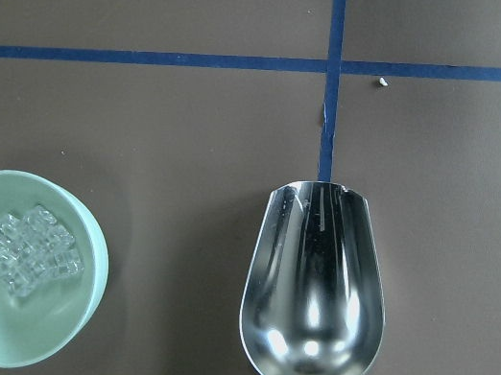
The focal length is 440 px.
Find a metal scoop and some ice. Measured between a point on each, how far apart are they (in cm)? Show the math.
Metal scoop: pixel (313, 307), depth: about 30.5 cm
Ice: pixel (37, 254), depth: about 35.4 cm
Gap in the image plane: about 21.9 cm
Depth gap = 35.4 - 30.5 = 4.9 cm
Total distance = sqrt(gap in the image plane^2 + depth gap^2) = sqrt(21.9^2 + 4.9^2) = 22.4 cm
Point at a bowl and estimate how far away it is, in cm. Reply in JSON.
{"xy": [20, 331], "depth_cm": 34.4}
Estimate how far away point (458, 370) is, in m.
0.331
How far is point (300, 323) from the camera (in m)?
0.304
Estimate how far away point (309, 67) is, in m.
0.347
